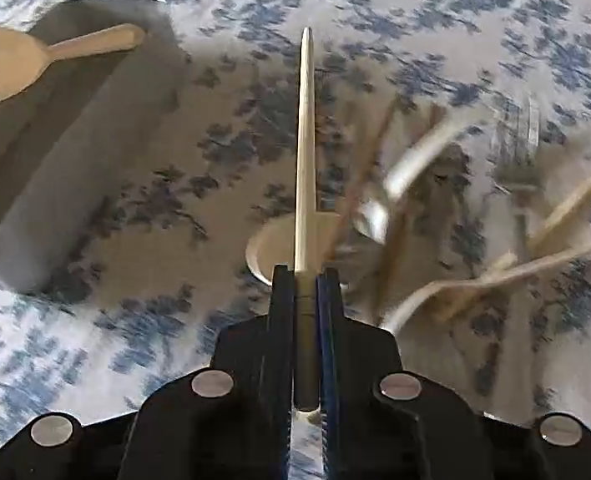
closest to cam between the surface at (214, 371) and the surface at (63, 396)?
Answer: The surface at (214, 371), it seems.
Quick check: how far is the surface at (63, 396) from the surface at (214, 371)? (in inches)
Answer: Somewhere around 7.4 inches.
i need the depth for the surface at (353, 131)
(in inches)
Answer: That's 11.7 inches.
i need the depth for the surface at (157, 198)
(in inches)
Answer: 11.5 inches, roughly.
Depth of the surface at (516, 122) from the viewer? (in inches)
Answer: That's 11.0 inches.
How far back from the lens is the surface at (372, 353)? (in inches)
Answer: I'd say 3.8 inches.
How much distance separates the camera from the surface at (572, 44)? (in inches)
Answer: Approximately 12.2 inches.
